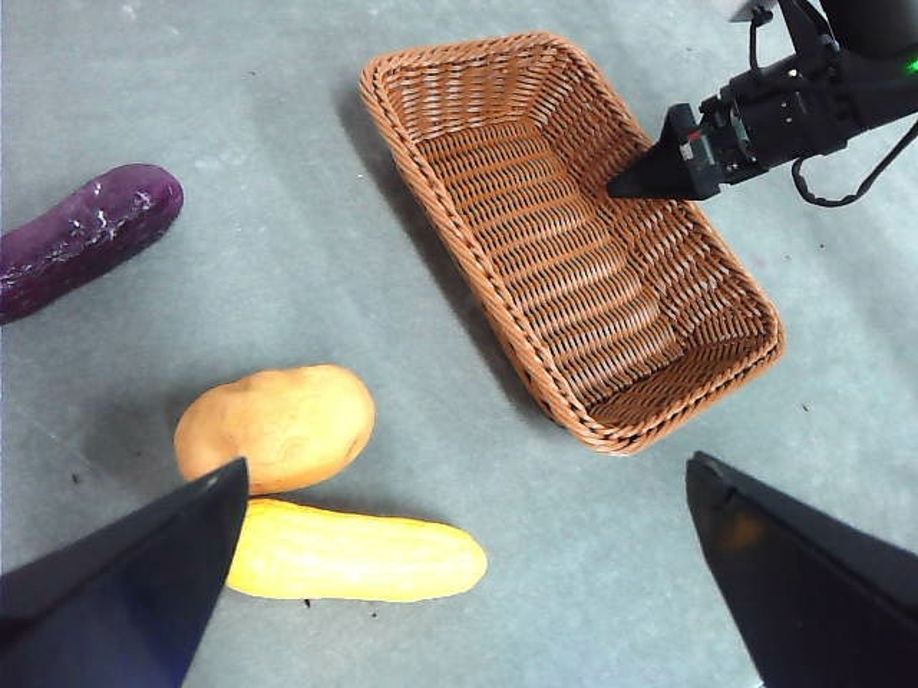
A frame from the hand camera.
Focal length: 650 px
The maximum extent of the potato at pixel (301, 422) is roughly 9.0 cm.
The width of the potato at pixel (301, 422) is 5.8 cm.
